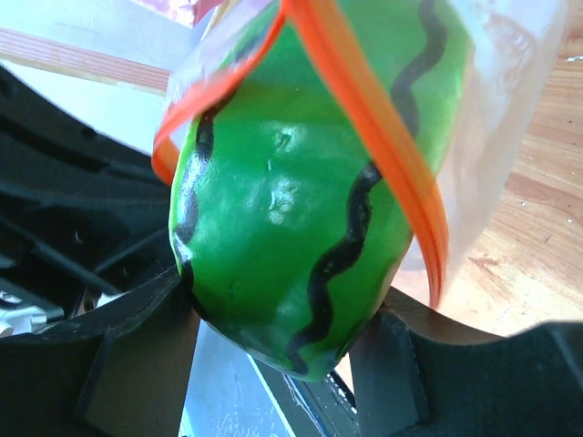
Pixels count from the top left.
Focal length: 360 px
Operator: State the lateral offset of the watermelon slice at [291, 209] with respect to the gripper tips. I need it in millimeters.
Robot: right by 7 mm
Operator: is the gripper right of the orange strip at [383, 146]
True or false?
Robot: false
